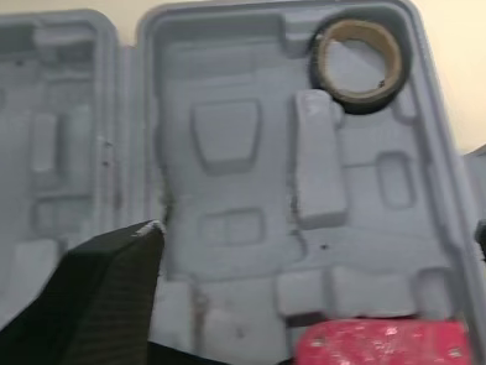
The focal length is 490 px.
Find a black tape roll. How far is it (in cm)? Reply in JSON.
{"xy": [341, 30], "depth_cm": 20.7}
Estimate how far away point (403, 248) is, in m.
0.183
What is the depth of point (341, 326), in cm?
16.1
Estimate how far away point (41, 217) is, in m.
0.184
